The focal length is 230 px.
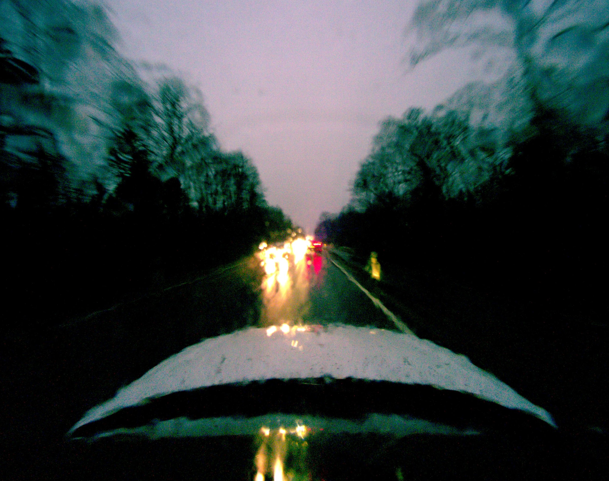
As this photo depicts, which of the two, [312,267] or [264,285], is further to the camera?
[312,267]

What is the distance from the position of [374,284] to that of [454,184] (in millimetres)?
27551

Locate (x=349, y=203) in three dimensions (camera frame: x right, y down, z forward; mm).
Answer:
(6575, -5655, 36380)

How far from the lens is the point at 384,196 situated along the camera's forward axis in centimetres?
3296

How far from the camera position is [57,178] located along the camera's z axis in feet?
39.8

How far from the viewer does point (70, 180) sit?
12.4 m

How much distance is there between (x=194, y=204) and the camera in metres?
28.5

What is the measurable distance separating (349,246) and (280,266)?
37866 mm

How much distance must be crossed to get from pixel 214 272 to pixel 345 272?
6.87 m

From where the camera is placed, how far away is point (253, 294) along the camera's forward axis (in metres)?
6.59

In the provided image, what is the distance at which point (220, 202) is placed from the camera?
32.5 metres

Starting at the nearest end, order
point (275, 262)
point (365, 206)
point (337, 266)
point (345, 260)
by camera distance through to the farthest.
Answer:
point (337, 266) → point (345, 260) → point (275, 262) → point (365, 206)

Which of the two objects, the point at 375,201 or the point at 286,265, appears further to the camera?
the point at 375,201

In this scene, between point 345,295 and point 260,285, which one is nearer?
point 345,295

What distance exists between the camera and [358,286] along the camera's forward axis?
25.3 feet

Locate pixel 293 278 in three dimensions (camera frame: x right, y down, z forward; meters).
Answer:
(-0.60, 1.55, 9.09)

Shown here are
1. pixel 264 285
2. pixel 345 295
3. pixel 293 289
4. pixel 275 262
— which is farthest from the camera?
pixel 275 262

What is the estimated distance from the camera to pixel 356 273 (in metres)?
11.0

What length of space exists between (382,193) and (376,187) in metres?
12.0

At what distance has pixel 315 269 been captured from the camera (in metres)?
23.7

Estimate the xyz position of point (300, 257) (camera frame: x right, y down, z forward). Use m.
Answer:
(-0.84, 1.85, 23.75)

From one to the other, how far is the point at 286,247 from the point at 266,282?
1483cm

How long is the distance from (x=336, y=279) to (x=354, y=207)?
2798 centimetres
